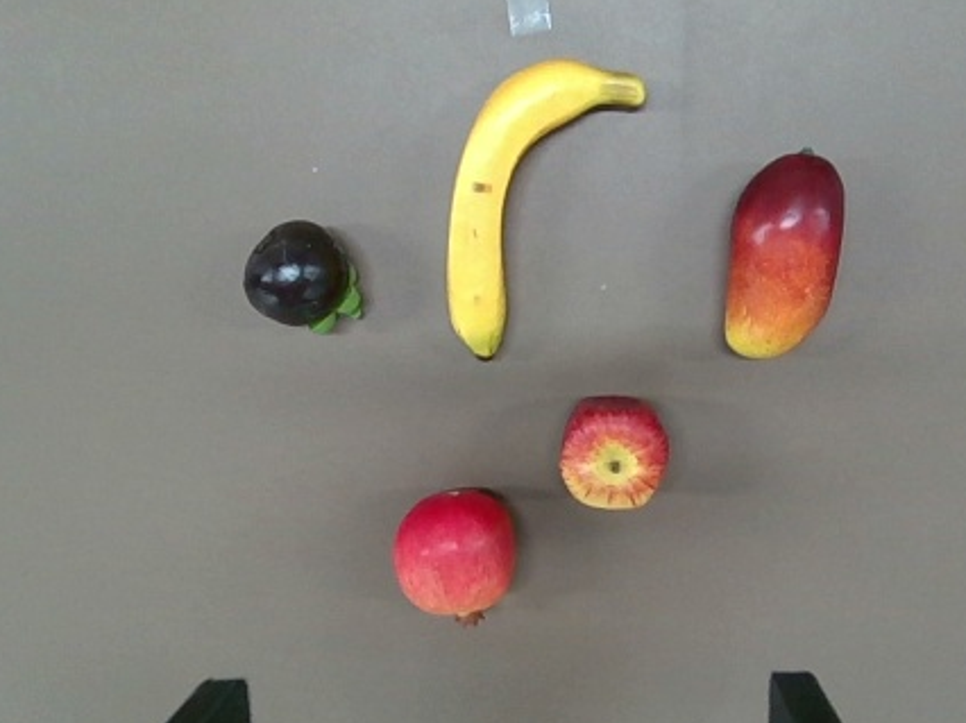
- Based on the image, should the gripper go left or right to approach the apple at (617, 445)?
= right
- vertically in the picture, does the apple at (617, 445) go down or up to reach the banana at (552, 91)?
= up
